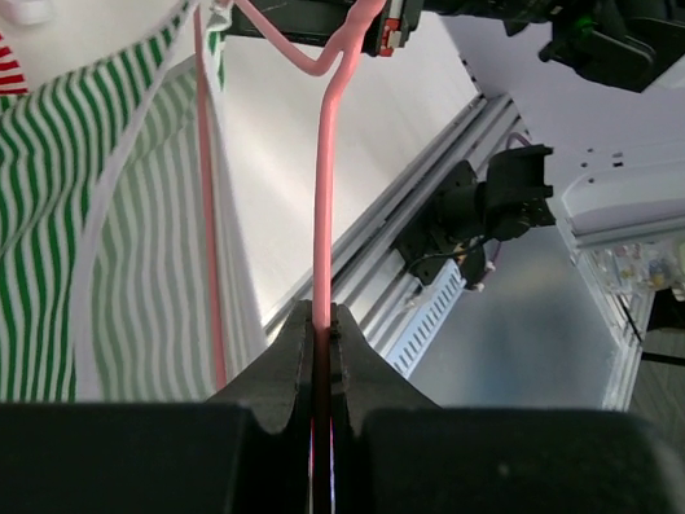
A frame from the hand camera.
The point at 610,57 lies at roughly 11.8 in from the camera.
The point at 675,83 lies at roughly 13.1 in from the camera.
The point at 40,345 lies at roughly 12.1 in from the camera.
